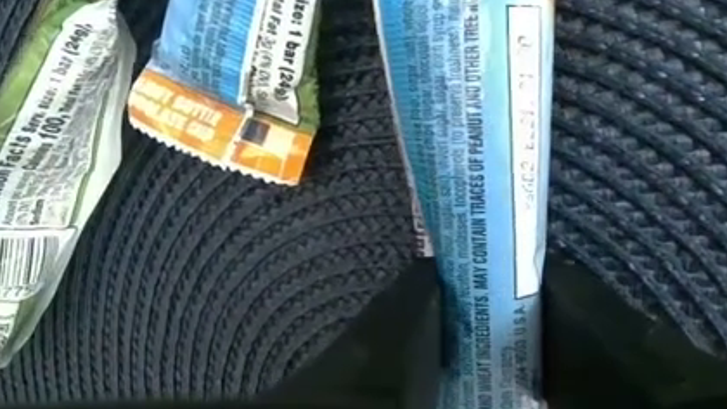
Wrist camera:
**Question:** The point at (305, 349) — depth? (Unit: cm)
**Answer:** Roughly 13.6 cm from the viewpoint.

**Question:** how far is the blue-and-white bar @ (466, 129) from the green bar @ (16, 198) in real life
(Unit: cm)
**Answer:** 10.6 cm

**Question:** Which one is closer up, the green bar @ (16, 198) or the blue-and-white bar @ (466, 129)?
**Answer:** The blue-and-white bar is in front.

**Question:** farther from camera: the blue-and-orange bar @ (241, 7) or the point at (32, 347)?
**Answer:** It's the point at (32, 347).

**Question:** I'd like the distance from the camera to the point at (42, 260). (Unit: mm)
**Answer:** Somewhere near 143 mm.

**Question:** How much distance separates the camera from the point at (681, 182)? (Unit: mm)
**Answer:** I'd say 91 mm.

